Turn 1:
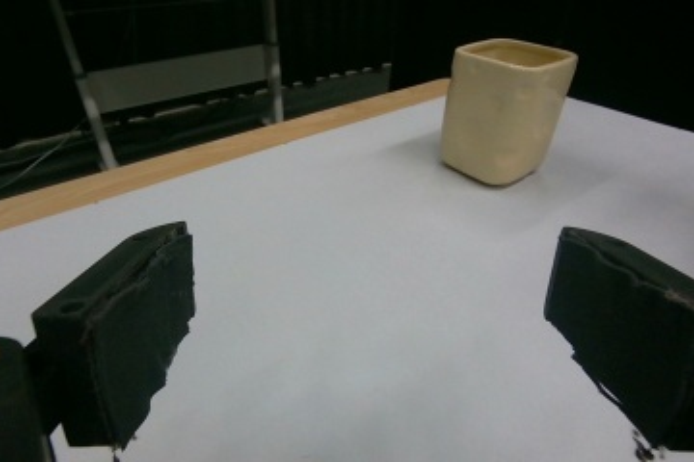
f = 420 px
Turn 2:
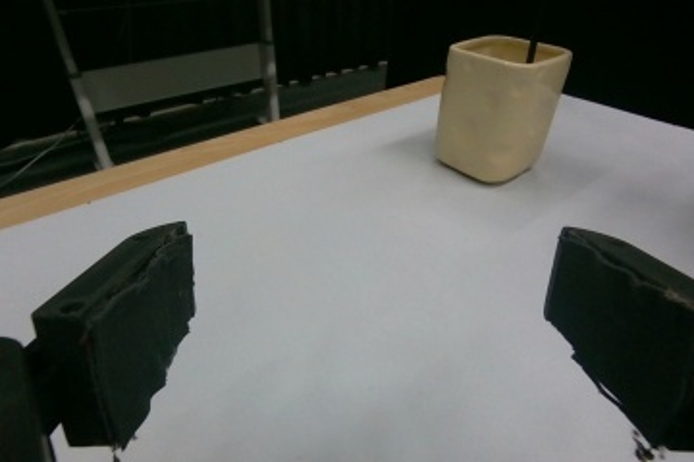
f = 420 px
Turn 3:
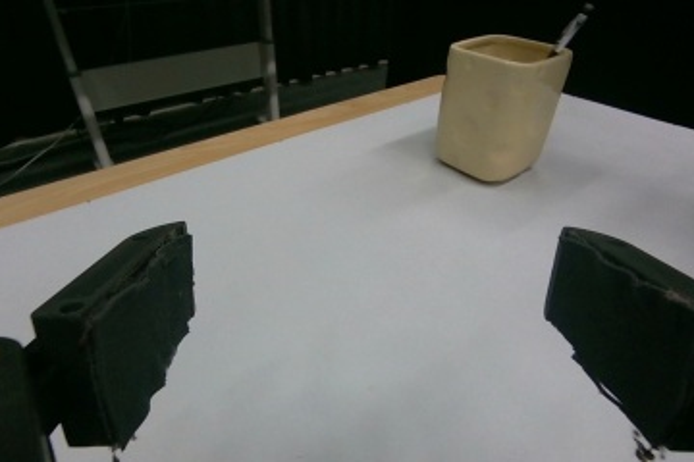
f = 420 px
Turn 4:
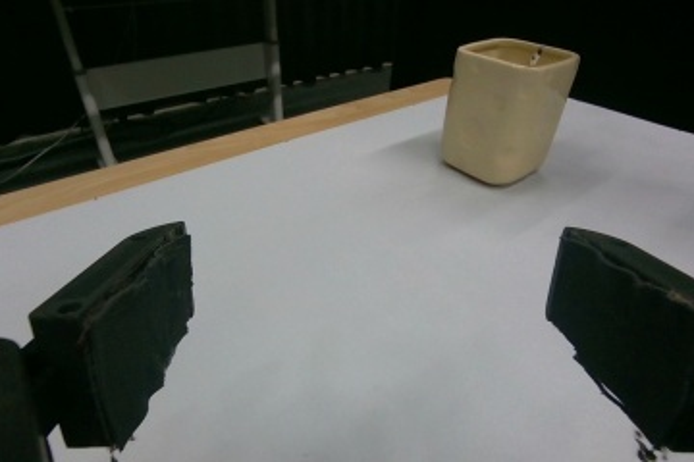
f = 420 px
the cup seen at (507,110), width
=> 9.8 centimeters
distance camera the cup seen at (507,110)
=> 34.4 centimeters
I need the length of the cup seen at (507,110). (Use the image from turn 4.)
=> 13.9 centimeters
